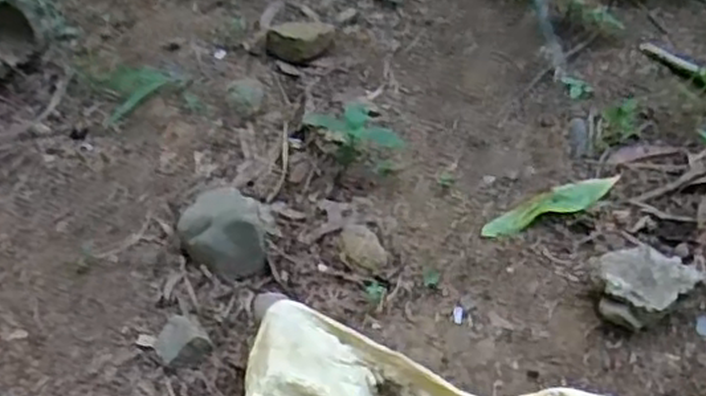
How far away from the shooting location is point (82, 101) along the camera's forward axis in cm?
101.7

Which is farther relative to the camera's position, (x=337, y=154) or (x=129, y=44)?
(x=129, y=44)

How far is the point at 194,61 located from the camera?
3.530ft

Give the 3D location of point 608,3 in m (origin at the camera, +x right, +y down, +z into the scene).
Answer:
(0.331, -0.253, 1.047)

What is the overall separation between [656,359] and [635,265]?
8.3cm

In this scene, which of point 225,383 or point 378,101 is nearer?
point 225,383

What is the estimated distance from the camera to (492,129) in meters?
0.939

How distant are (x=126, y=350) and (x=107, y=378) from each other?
0.103ft

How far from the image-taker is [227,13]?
1153 millimetres

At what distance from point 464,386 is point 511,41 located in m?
0.502

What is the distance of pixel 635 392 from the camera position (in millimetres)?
687

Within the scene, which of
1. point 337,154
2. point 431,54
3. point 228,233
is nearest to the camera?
point 228,233

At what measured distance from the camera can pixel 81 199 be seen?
0.906m

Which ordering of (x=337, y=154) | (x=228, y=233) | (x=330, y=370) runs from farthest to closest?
(x=337, y=154), (x=228, y=233), (x=330, y=370)

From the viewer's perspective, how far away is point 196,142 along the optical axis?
967 millimetres

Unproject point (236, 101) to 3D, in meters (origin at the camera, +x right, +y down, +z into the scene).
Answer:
(-0.141, -0.118, 1.006)

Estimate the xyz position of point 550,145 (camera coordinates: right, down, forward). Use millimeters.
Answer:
(221, -59, 907)

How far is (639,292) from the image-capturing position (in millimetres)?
710

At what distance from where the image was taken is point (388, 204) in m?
0.873

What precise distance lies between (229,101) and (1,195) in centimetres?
27.4

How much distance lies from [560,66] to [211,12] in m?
0.493

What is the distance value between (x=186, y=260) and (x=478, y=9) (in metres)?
0.545
